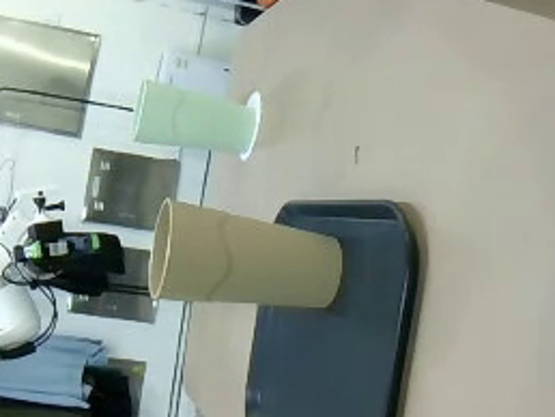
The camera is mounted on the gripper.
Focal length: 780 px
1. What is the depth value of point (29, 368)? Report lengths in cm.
Approx. 416.0 centimetres
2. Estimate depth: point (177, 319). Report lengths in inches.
Approx. 179.0 inches
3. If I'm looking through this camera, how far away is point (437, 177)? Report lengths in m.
Approx. 0.552 metres
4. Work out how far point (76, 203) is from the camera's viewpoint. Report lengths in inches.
Approx. 171.3 inches
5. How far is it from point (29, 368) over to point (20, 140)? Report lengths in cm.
Approx. 127.8 centimetres
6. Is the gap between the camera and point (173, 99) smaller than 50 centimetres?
No
